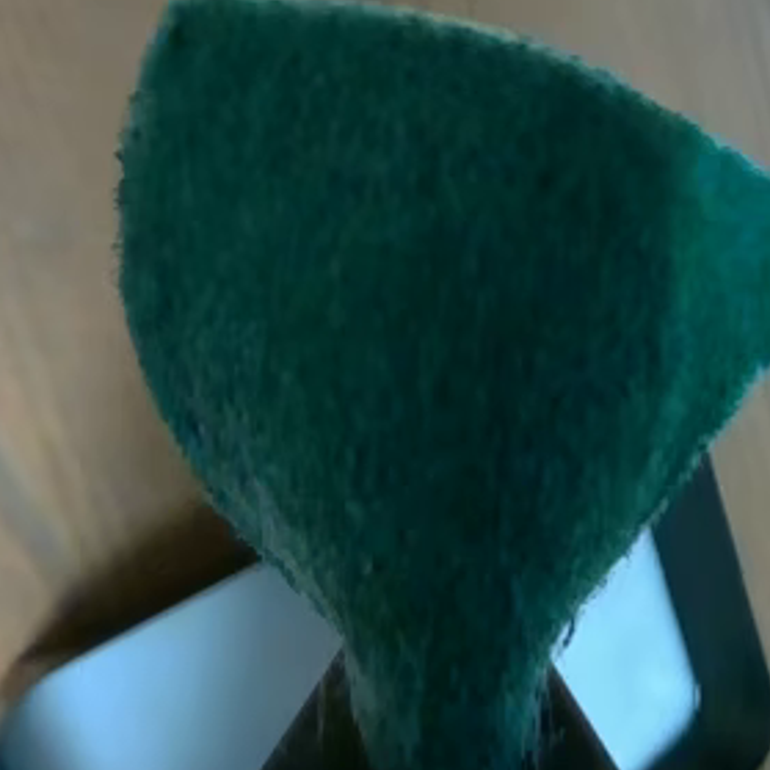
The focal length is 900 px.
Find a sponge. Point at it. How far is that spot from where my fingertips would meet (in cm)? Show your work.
Where the fingertips would meet: at (432, 682), depth ≈ 9.5 cm
Sponge: at (434, 423), depth ≈ 6.3 cm
Forward = object depth - fingertip depth = 6.3 - 9.5 = -3.2 cm
Right of the fingertips ≈ 0.0 cm
Down from the fingertips ≈ -3.0 cm
Total distance = √(forward² + right² + down²) = √((-3.2)² + 0.0² + (-3.0)²) = 4.4 cm
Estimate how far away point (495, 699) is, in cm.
6.3
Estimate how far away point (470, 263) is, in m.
0.063
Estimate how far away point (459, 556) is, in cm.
6.2
